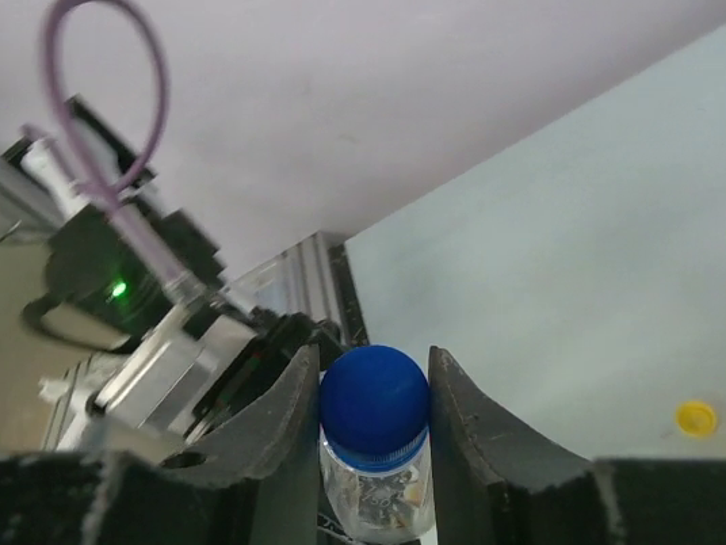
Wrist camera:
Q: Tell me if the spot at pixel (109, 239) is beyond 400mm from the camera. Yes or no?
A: no
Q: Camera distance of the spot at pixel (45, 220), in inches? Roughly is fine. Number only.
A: 30
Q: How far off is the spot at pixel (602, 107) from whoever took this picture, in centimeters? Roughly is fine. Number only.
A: 73
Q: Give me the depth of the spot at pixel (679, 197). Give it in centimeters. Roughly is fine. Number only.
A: 57
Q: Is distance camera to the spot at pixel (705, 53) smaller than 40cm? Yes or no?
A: no
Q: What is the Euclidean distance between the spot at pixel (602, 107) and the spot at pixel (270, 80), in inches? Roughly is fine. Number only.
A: 18
